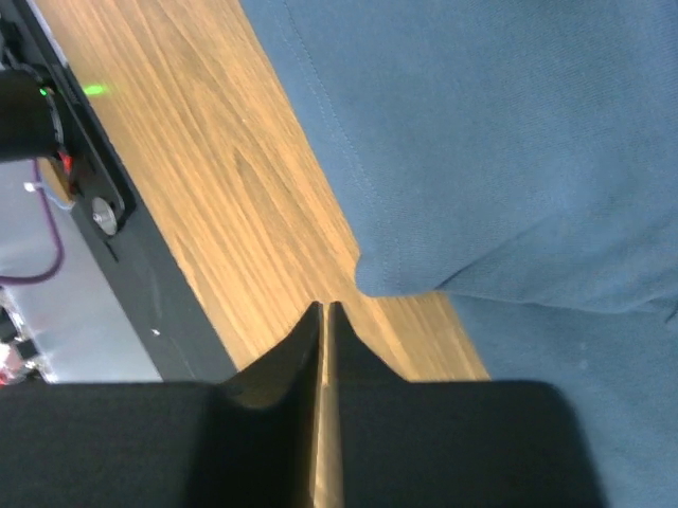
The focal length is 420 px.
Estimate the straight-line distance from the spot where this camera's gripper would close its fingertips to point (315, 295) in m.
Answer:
0.068

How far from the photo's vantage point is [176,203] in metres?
0.267

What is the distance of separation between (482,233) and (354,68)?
78 millimetres

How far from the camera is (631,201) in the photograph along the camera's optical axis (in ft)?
0.390

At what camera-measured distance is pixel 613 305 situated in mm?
131

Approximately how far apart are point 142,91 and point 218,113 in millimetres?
71

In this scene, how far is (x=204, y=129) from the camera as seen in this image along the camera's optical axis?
225mm

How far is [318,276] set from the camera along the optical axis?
21.0 centimetres

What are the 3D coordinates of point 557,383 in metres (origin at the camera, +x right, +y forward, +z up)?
(0.079, 0.151, -0.046)

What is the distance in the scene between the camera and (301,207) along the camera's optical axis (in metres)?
0.201

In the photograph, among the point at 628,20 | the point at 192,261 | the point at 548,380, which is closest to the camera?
the point at 628,20

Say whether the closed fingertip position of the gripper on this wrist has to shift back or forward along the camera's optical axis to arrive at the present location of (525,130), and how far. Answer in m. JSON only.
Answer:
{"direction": "back", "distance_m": 0.020}

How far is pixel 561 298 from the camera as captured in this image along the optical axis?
0.456ft

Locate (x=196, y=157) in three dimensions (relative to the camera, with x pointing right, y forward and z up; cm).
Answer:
(-8.2, 23.8, 5.7)

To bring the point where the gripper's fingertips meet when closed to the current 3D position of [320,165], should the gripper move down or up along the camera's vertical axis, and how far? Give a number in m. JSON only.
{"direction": "up", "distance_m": 0.059}

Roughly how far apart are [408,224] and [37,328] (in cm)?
64.0

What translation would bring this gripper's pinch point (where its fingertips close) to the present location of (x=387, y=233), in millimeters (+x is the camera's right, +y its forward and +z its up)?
(24, 25, 29)

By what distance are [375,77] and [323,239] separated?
77mm

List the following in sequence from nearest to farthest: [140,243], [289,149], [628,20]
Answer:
[628,20]
[289,149]
[140,243]

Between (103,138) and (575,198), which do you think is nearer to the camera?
(575,198)

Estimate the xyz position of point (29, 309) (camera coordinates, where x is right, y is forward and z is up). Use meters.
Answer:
(-0.445, 0.589, -0.075)

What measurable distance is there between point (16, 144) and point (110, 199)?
6.8cm

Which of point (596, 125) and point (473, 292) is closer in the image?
point (596, 125)

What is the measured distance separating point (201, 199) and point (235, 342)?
0.097 m

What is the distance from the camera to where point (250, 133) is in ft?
0.671

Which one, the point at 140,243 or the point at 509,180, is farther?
the point at 140,243

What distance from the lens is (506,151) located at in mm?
135
